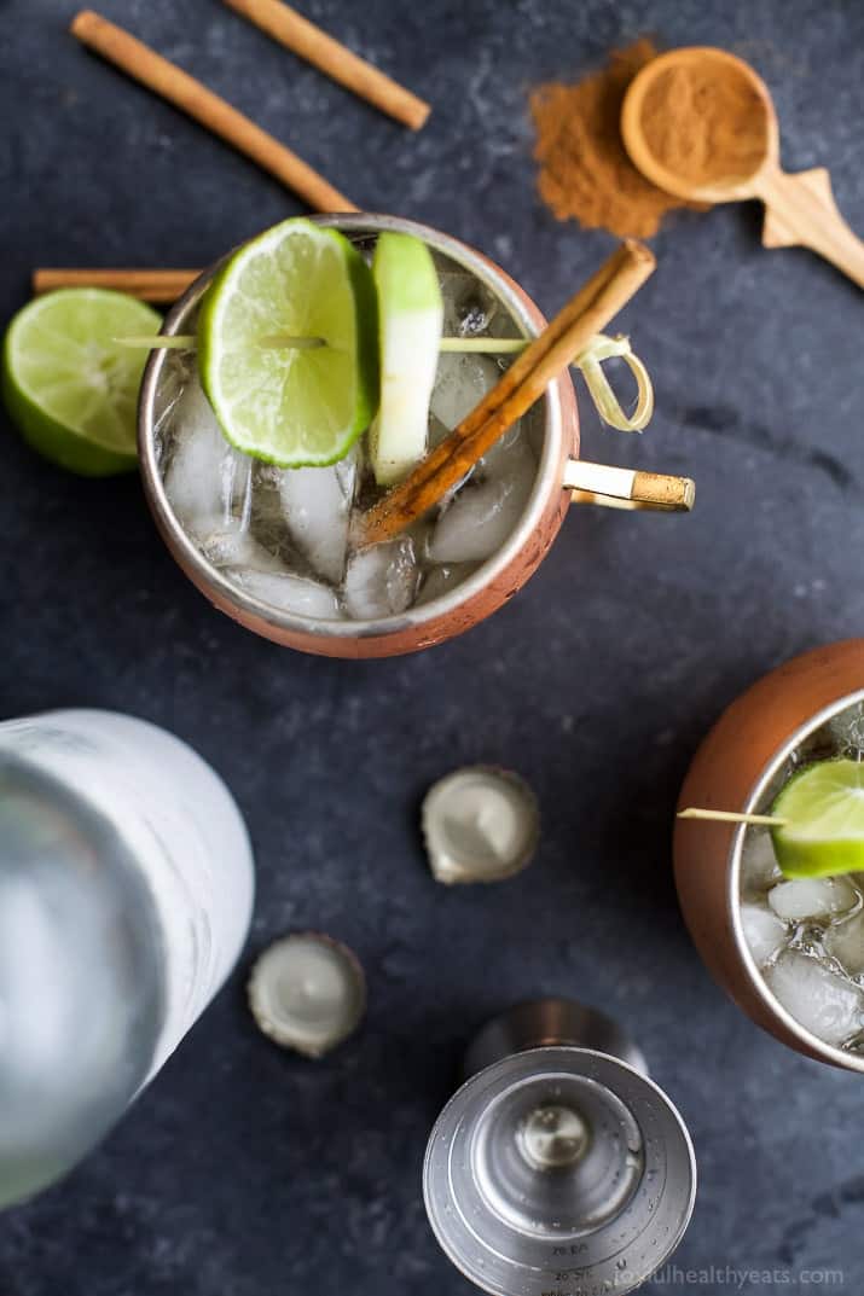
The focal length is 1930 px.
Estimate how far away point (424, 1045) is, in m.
0.517
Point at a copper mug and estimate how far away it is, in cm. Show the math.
Location: (477, 583)
Edges: (162, 536), (688, 482)
Size in pixels = sqrt((688 - 162)^2 + (536 - 482)^2) = 529 px
Actual size: about 11.3 cm
Distance = focal length * actual size / size in pixels = 1930 * 11.3 / 529 = 41.2 cm
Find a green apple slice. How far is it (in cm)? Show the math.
Location: (404, 352)
Edges: (393, 483), (409, 234)
Size in pixels = sqrt((409 - 393)^2 + (483 - 234)^2) = 250 px
Actual size: about 5.0 cm
Distance = focal length * actual size / size in pixels = 1930 * 5.0 / 250 = 38.6 cm
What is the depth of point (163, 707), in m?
0.517
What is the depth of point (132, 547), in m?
0.518
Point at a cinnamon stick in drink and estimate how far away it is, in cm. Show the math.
Location: (512, 390)
Edges: (367, 544), (648, 250)
Size in pixels = sqrt((648 - 367)^2 + (544 - 250)^2) = 407 px
Actual size: about 8.2 cm
Distance = focal length * actual size / size in pixels = 1930 * 8.2 / 407 = 38.9 cm
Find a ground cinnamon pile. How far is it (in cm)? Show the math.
Location: (596, 152)
Edges: (583, 82), (612, 232)
Size in pixels = sqrt((612 - 583)^2 + (232 - 82)^2) = 153 px
Actual size: about 4.1 cm
Distance = focal length * actual size / size in pixels = 1930 * 4.1 / 153 = 51.7 cm
